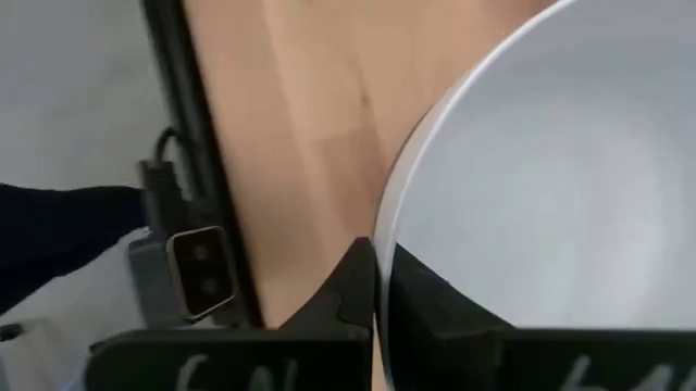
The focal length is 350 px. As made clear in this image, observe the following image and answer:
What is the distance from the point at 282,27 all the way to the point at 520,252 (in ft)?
0.583

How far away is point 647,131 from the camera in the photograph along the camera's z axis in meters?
0.127

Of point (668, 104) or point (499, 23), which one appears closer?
point (668, 104)

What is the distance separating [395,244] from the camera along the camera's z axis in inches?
3.51

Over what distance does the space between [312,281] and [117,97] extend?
0.978 m

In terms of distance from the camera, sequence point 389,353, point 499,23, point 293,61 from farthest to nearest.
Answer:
point 293,61 → point 499,23 → point 389,353

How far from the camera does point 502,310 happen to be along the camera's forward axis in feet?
0.430

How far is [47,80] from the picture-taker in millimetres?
966

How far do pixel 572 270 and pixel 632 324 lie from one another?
0.105 ft

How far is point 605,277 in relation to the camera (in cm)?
13.8

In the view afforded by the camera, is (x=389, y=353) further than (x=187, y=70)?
No

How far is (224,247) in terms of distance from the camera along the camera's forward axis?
0.705 feet

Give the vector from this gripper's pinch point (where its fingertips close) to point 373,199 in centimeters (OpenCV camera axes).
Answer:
(0.4, -1.6, 9.4)

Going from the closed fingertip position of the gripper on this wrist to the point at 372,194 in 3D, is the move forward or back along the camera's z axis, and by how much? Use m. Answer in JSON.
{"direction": "forward", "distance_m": 0.095}

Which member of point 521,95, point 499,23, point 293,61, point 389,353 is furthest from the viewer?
point 293,61

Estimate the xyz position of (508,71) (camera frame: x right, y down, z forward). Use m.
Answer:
(0.048, -0.037, 0.105)

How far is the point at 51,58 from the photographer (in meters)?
0.959

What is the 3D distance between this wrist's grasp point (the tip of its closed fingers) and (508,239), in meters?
0.053

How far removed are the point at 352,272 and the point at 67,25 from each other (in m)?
1.245

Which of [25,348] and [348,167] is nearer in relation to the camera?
[348,167]

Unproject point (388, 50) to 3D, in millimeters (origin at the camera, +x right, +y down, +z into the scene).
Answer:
(23, -81, 198)

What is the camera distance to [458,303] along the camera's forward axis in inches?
2.58

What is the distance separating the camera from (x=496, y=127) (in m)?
0.115

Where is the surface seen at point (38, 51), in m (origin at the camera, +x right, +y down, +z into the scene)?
(-0.853, -0.396, 0.966)

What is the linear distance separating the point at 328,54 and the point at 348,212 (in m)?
0.092

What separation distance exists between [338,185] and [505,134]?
4.26 inches

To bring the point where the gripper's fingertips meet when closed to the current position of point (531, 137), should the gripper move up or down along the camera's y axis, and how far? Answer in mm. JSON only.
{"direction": "up", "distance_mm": 38}
